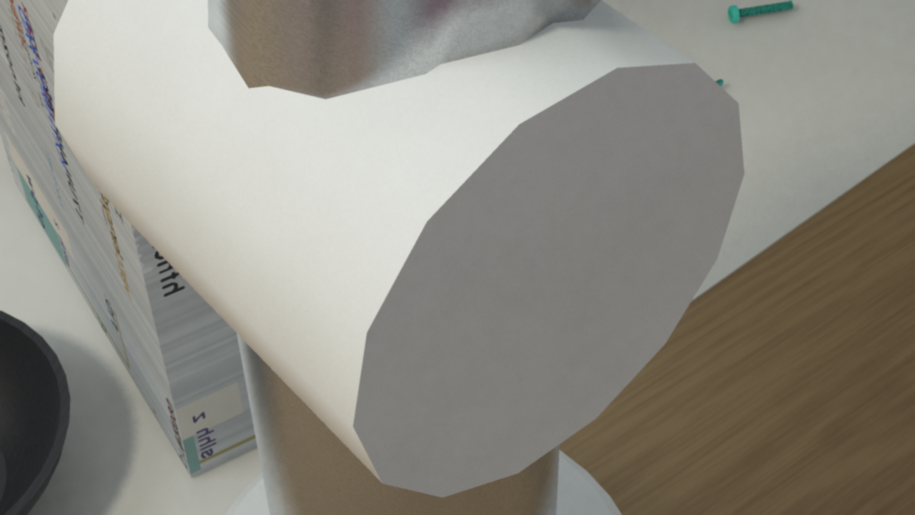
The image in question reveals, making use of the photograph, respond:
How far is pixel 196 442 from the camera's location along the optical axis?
0.499 metres

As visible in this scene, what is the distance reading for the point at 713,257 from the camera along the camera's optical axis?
12.83 inches

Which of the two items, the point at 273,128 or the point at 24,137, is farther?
the point at 24,137

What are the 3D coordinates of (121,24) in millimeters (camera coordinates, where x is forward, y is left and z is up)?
(304, 66, 46)

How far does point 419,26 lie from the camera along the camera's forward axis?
0.851 feet

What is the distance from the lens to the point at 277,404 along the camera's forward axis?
1.119ft

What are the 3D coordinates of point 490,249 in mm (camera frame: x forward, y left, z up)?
(269, -6, 1)

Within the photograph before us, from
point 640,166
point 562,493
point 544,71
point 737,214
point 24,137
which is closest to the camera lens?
point 544,71

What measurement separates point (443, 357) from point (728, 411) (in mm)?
267

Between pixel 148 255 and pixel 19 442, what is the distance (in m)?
0.112

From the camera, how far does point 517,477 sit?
0.360 metres

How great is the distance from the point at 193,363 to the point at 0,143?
0.201 metres

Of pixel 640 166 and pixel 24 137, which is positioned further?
pixel 24 137

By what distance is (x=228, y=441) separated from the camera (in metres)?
0.508

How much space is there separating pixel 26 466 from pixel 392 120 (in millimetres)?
286

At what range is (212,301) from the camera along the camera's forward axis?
1.031ft

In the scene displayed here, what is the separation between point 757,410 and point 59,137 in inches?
9.68

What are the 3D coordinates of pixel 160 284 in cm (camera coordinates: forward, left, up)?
(44.6, 8.5, -0.8)

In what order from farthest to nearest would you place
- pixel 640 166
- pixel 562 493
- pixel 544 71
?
pixel 562 493 > pixel 640 166 > pixel 544 71

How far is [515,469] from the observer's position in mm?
322

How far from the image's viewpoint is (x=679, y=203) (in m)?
0.303

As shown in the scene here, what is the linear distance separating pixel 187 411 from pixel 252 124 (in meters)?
0.226

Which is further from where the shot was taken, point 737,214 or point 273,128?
point 737,214
